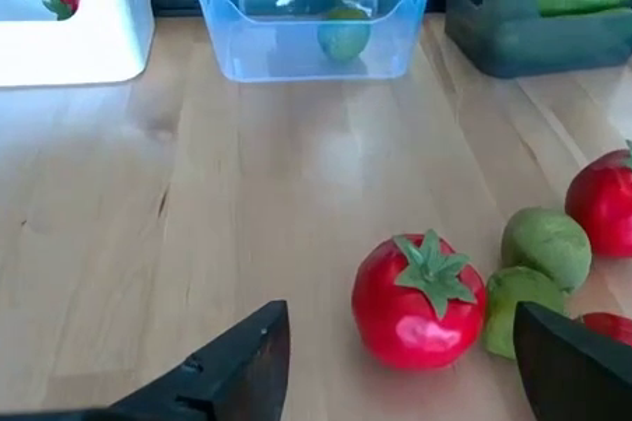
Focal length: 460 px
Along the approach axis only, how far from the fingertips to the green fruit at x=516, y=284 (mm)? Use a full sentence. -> Measured along the approach axis, the fingertips are short of the green fruit at x=516, y=284 by 125 millimeters.
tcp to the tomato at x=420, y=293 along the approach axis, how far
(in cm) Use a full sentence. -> Measured along the approach axis, the fingertips are short of the tomato at x=420, y=293 by 9.3 centimeters.
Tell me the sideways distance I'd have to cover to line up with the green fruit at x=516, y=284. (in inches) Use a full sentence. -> The side offset from the fingertips to the green fruit at x=516, y=284 works out to 2.8 inches right.
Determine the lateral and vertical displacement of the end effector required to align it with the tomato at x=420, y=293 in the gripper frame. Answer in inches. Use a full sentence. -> To center the tomato at x=420, y=293 on the tool axis, the gripper moves 0.6 inches right and 1.4 inches down.
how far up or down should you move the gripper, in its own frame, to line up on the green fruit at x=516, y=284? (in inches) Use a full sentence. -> For the arm to point straight at the green fruit at x=516, y=284, its up/down shift in the tool frame is 1.8 inches down.
